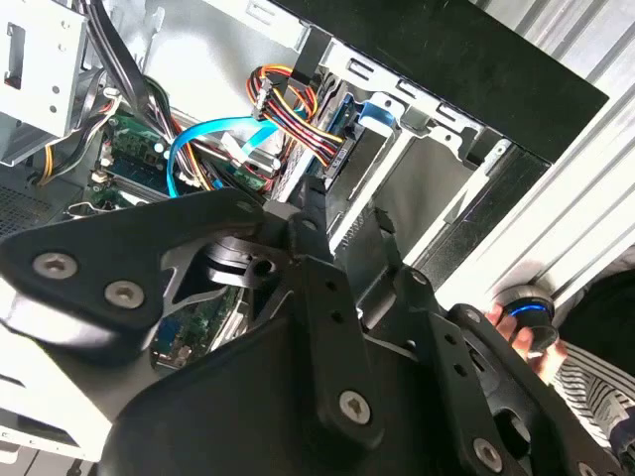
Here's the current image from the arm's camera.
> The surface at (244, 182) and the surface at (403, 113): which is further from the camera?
surface at (244, 182)
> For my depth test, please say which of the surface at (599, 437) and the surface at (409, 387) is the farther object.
surface at (599, 437)
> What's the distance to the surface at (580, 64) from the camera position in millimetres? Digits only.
325
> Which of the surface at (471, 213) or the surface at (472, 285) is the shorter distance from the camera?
surface at (471, 213)
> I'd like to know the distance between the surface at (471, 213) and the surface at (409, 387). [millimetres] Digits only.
143
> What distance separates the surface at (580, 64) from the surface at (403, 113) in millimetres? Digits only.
236
